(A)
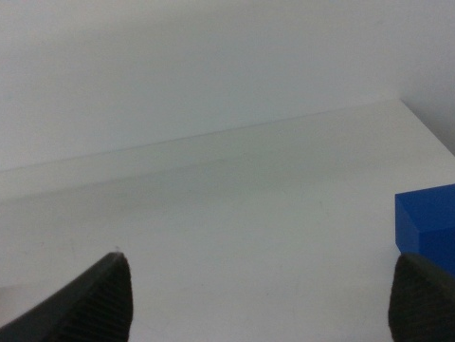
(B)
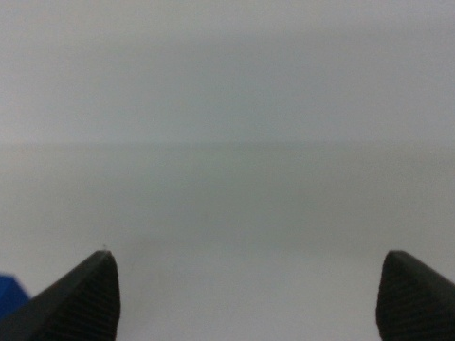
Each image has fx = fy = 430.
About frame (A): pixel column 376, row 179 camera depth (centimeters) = 45.5
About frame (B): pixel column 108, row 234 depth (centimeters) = 56.1
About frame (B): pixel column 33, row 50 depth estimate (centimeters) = 59.9
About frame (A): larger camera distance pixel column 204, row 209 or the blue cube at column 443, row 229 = pixel column 204, row 209
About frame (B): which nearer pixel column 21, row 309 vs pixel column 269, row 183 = pixel column 21, row 309
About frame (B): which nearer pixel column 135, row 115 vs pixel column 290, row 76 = pixel column 290, row 76
